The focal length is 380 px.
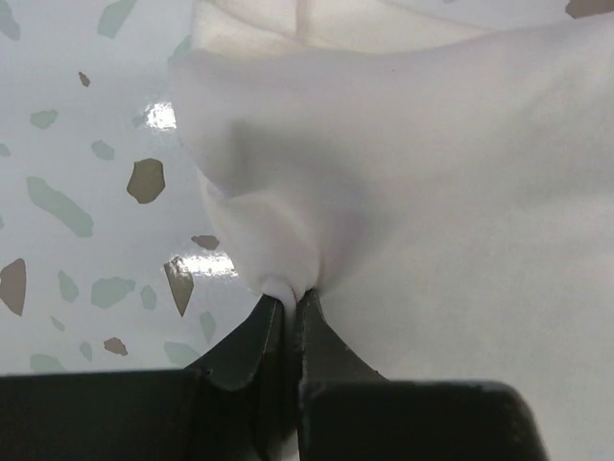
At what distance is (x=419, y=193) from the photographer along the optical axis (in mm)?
140

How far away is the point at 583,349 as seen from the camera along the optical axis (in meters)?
0.16

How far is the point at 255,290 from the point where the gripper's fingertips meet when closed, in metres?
0.02

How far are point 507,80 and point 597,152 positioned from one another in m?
0.04

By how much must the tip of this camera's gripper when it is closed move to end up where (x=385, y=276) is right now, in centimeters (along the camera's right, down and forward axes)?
(3.8, -0.7, 0.4)

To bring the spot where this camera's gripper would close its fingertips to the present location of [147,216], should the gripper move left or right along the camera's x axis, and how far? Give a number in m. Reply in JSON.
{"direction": "left", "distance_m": 0.059}

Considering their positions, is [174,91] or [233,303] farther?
[233,303]

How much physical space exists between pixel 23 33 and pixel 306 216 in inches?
4.74

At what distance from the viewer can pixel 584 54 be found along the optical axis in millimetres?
123

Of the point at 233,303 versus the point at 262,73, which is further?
the point at 233,303

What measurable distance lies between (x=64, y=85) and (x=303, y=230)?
10.4cm

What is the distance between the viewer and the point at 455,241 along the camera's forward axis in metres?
0.15

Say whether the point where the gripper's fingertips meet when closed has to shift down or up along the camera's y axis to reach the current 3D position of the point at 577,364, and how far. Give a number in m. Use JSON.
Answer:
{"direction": "down", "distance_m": 0.031}

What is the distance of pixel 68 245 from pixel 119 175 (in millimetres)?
39

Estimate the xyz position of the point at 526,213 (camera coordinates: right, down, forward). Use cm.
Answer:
(8.1, -0.8, 14.1)

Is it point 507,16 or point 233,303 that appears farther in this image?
point 233,303

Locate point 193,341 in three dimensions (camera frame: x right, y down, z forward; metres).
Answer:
(-0.053, 0.048, 0.166)

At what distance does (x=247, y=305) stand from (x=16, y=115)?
0.12 m

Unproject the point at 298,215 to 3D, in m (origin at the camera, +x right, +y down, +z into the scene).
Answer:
(-0.006, -0.007, 0.146)

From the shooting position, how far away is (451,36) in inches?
4.99

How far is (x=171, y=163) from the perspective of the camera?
14.4 cm

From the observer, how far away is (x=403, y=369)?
163 millimetres

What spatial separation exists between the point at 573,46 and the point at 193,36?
129 millimetres

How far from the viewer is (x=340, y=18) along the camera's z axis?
0.13 metres

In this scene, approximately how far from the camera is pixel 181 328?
16.5cm
